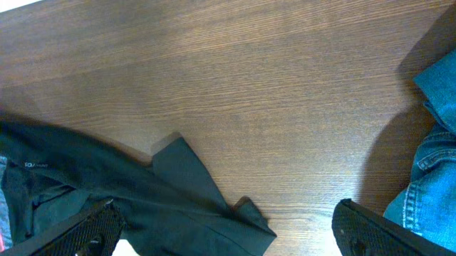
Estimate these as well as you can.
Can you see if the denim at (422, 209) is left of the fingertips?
no
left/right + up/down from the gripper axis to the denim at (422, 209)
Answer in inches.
8.4 inches right, then 4.5 inches down
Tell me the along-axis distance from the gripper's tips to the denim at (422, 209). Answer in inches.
4.7 inches
